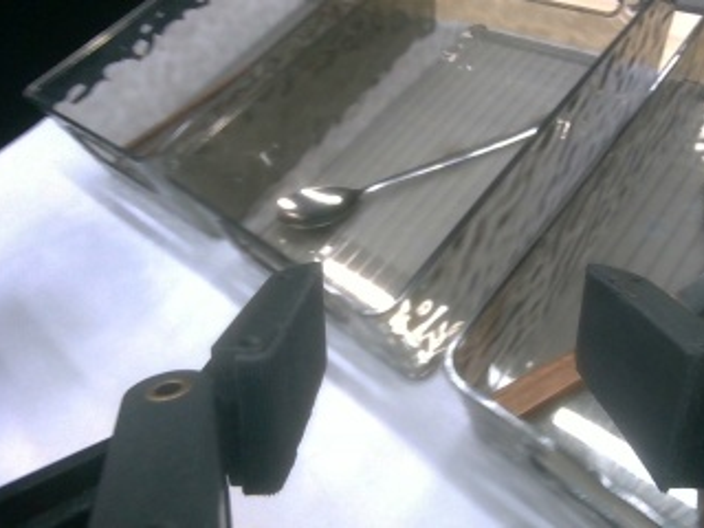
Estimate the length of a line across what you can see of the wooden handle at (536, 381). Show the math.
Actual size ≈ 1.4 cm
Edges: (531, 370), (547, 401)
Size in the image = sqrt((547 - 531)^2 + (401 - 370)^2) = 35 px
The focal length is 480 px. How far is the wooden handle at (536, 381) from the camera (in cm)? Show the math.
Depth = focal length * actual size / size in the image = 480 * 1.4 / 35 = 19.2 cm
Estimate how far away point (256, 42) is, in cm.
43.6
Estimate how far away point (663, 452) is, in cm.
7.4
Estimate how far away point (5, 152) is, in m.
0.424
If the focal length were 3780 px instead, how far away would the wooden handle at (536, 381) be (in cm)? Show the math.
Depth = focal length * actual size / size in the image = 3780 * 1.4 / 35 = 151.2 cm
